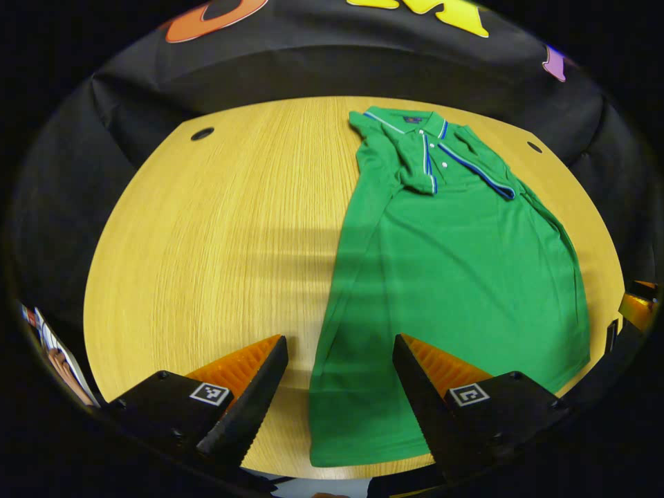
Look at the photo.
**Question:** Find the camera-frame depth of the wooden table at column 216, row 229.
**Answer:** 8.5 inches.

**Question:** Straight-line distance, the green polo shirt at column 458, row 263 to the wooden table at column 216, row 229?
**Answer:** 9.9 inches.

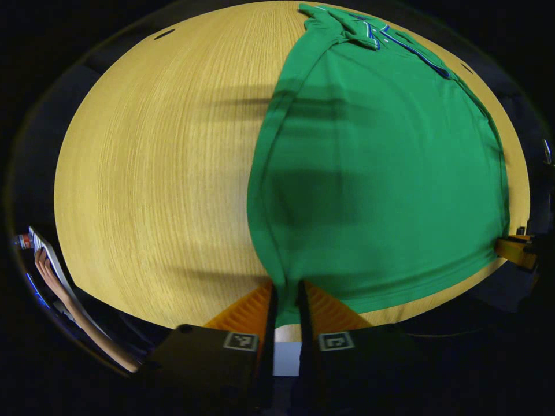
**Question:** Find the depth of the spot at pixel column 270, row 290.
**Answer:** 4.9 inches.

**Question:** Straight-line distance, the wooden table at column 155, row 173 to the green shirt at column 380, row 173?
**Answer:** 7.1 inches.

